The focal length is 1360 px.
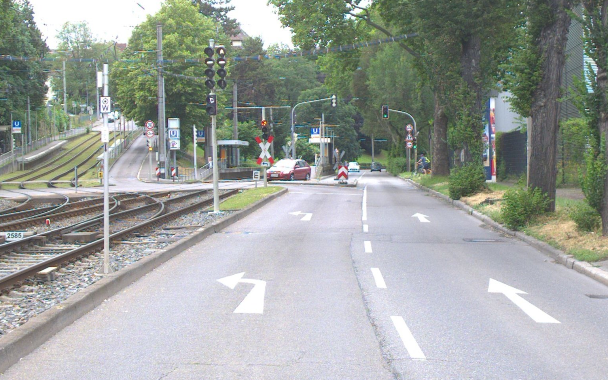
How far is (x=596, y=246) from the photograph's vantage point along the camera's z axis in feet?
71.7

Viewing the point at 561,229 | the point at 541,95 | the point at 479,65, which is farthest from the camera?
the point at 479,65

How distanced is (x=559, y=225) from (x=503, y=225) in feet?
16.9

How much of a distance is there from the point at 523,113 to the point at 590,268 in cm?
918

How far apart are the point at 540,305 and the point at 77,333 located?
599 centimetres

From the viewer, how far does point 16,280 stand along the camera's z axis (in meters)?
18.4

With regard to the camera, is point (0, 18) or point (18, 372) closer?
point (18, 372)

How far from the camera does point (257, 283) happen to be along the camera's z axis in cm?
1748

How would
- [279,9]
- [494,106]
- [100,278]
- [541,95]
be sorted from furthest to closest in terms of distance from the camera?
[279,9] → [494,106] → [541,95] → [100,278]

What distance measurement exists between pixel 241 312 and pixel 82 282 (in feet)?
11.5

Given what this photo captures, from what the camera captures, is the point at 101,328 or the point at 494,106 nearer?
the point at 101,328

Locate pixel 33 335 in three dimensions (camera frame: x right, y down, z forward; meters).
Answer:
(-2.12, 1.13, 10.63)

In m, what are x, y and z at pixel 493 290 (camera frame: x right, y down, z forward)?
(2.41, 1.27, 17.30)

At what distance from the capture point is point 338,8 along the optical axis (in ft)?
215

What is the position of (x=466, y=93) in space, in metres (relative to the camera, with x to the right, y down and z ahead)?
(6.52, -3.86, 54.51)

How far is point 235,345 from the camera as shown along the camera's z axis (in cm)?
1152

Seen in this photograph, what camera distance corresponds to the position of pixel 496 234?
97.8 ft

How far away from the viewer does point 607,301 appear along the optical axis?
649 inches

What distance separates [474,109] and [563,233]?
20.7m

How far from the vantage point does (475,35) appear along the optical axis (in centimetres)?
4536

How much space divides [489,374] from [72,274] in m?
9.54

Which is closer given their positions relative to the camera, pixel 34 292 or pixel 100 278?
pixel 34 292

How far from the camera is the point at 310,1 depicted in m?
68.5
